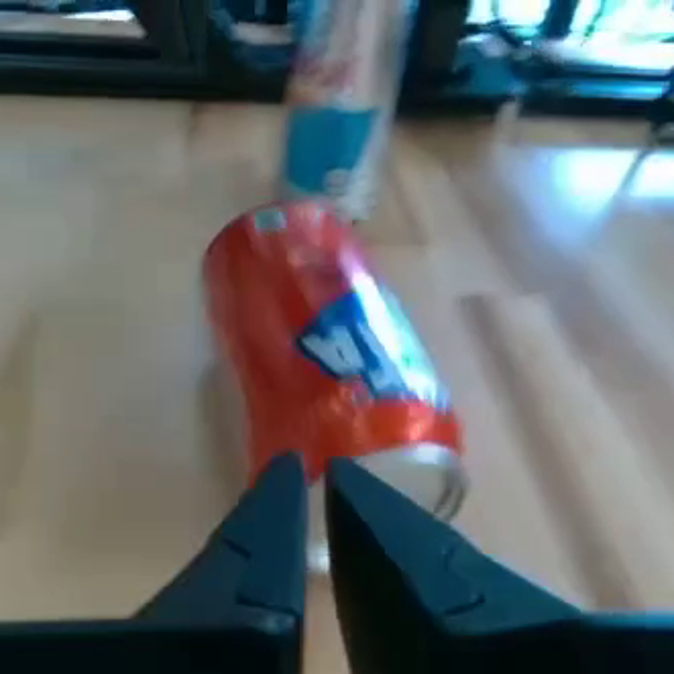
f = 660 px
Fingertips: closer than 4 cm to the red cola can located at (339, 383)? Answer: No.
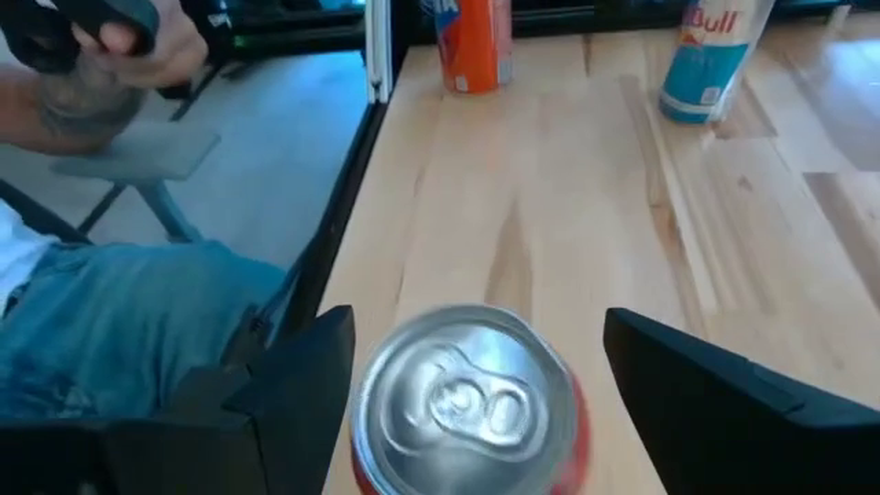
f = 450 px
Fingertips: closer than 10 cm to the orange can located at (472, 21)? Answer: No.
